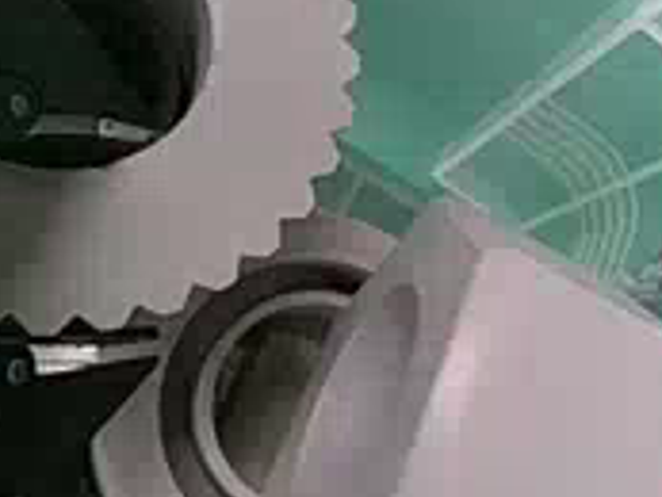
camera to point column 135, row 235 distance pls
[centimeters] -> Around 15.2 centimeters.
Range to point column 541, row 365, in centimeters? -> 13.1 centimeters.
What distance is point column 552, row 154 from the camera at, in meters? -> I'd say 0.233 meters.
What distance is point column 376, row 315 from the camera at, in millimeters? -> 184 millimeters or so.
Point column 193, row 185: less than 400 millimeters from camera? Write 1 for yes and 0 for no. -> 1
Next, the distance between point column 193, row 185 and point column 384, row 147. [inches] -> Estimated: 5.2 inches.
